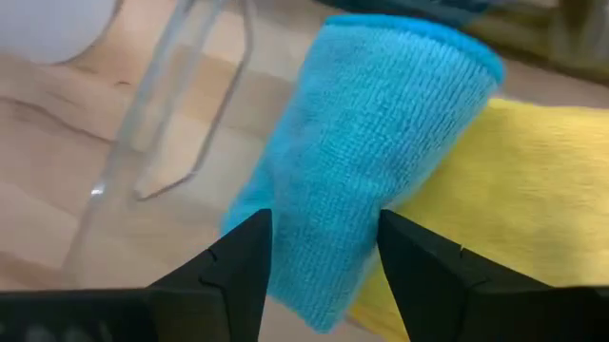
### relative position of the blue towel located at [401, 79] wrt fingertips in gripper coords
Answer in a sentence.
To bring the fingertips to the blue towel, the gripper must move 2.2 cm right, 4.8 cm up and 1.1 cm forward.

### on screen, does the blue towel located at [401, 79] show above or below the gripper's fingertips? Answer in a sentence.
The blue towel located at [401, 79] appears above the gripper's fingertips in the photo.

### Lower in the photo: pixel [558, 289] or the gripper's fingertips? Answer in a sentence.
In the photo, pixel [558, 289] appears lower than the gripper's fingertips.

